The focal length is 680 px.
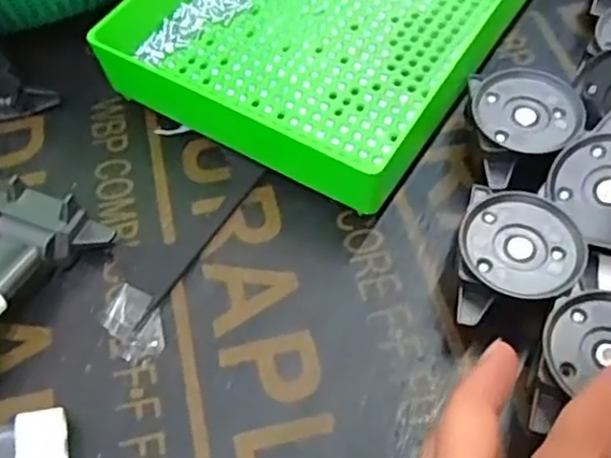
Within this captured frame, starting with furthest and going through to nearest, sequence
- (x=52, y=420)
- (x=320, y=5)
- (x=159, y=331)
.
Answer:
(x=320, y=5) > (x=159, y=331) > (x=52, y=420)

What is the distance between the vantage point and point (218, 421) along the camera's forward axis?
0.793 ft

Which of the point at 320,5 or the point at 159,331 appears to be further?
the point at 320,5

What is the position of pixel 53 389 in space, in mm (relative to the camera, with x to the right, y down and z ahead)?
(-94, 60, 250)

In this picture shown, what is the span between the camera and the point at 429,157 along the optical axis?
300 millimetres

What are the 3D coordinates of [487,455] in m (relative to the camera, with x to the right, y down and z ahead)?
(0.048, 0.060, 0.181)

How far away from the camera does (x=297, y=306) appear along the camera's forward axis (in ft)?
0.864

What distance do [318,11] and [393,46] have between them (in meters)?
0.043

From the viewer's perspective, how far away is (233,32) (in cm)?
32.9

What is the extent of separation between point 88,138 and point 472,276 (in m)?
0.186

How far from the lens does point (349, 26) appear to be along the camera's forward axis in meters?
0.327

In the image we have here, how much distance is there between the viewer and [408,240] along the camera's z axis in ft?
0.908

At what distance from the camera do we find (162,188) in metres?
0.298

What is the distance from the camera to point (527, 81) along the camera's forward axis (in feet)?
0.928

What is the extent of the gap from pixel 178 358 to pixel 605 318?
15.1 cm

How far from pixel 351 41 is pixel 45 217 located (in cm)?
15.9

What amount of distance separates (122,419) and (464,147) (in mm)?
181

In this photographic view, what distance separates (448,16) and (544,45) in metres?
0.049

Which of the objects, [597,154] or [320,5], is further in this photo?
[320,5]

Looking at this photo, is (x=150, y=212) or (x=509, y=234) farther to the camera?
(x=150, y=212)

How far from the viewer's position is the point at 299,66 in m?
0.313

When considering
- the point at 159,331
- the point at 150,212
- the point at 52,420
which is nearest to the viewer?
the point at 52,420

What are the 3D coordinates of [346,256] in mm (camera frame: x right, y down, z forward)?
(17, 11, 275)
